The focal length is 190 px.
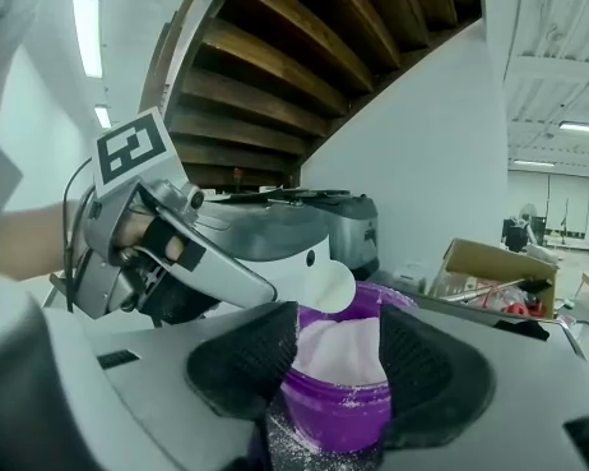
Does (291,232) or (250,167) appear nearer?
(291,232)

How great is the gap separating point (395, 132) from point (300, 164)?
98.4 cm

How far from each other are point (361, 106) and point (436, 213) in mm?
1054

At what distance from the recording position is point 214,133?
117.2 centimetres

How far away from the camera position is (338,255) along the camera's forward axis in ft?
3.62

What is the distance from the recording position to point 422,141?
1.06 metres

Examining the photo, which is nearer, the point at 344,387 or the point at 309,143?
the point at 344,387

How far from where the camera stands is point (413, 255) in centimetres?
133.2

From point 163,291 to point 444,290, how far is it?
3.327 ft

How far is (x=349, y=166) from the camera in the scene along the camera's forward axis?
152.1 cm

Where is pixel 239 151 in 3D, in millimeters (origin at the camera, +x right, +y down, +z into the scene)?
(-486, -690, 1537)

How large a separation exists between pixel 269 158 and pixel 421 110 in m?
1.38

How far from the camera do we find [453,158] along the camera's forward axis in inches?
37.55

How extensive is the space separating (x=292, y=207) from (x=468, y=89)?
4.759 ft

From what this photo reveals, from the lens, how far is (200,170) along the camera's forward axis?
5.046 ft

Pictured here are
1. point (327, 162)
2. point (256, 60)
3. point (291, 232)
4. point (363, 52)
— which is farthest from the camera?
point (327, 162)

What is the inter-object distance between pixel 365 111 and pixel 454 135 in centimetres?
73.4

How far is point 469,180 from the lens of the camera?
91.9 cm

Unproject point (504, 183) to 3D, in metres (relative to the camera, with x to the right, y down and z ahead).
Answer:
(1.363, -0.310, 0.771)

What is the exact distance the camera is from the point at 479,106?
0.72m

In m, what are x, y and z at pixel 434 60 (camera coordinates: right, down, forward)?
(0.945, -1.256, 0.804)

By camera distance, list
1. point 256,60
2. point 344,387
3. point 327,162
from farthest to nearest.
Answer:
point 327,162 > point 256,60 > point 344,387

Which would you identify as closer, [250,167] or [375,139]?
[375,139]
